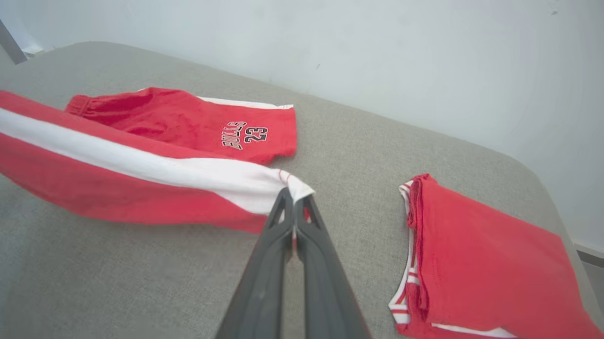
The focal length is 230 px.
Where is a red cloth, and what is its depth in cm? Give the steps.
Pixel: (246, 133)
Edge pixels: (68, 104), (296, 138)
Size in the image = √((296 − 68)² + (138 − 104)²) = 231 px
Actual size ≈ 29.7 cm
Distance from the camera = focal length × actual size ÷ size in the image = 230 × 29.7 ÷ 231 = 29.6 cm
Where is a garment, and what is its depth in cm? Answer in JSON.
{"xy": [489, 287], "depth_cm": 20.4}
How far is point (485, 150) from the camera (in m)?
0.42
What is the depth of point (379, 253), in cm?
24.5
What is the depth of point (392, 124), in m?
0.43
